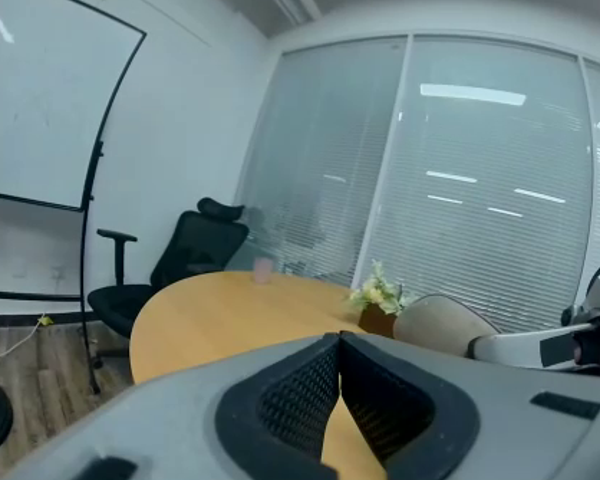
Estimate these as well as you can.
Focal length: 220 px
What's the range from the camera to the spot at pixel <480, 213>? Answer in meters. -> about 0.785 m
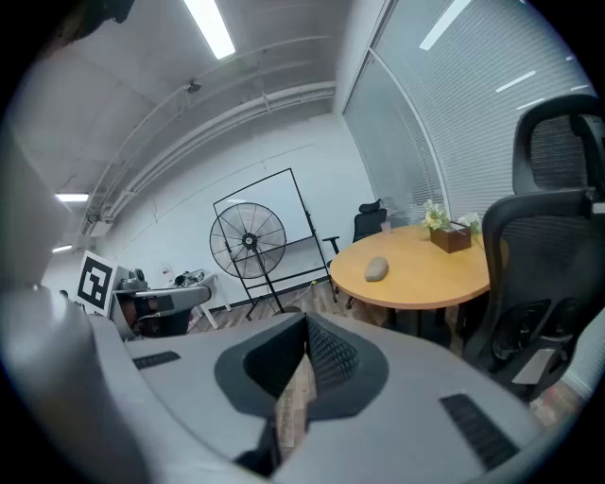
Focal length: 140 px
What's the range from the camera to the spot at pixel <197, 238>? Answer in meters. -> about 2.120 m
